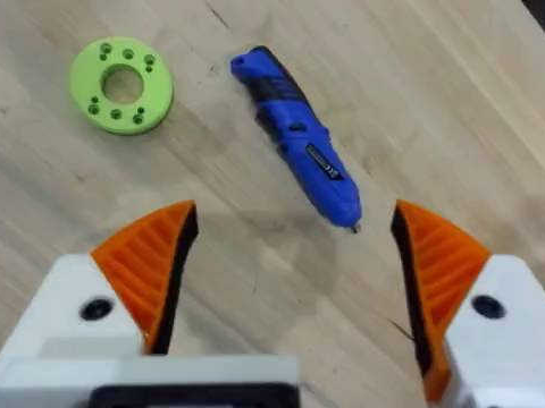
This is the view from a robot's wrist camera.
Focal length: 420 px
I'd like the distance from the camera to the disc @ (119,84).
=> Looking through the camera, the disc @ (119,84) is about 39.5cm away.
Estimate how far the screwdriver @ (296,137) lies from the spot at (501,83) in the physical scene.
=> The screwdriver @ (296,137) lies at a distance from the spot at (501,83) of about 29.6cm.
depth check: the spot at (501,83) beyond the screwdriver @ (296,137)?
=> yep
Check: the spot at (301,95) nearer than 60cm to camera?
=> yep
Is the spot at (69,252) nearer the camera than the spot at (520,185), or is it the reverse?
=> Between the spot at (69,252) and the spot at (520,185), the one that comes first in depth is the spot at (69,252).
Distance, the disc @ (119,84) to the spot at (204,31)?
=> Measured in 3D, the distance from the disc @ (119,84) to the spot at (204,31) is 10.0cm.
